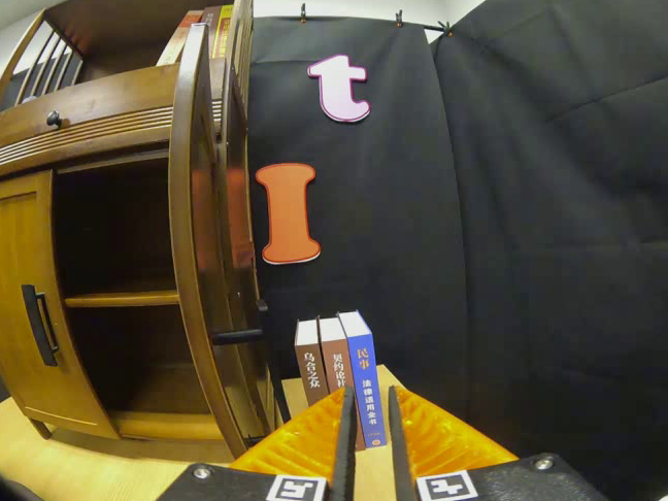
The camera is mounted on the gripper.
i need the depth for the point at <81, 209>
Roughly is fine. -> 26 in
Which object lies further away from the lens, the point at <325, 170> or the point at <111, 259>? -> the point at <325, 170>
Check which of the point at <545, 151> and the point at <255, 468> is farther from the camera. -> the point at <545, 151>
Say the depth of the point at <497, 262>. Roughly is fine. -> 36 in
distance the point at <497, 262> and the point at <126, 379>
Roughly is fine. -> 44 in
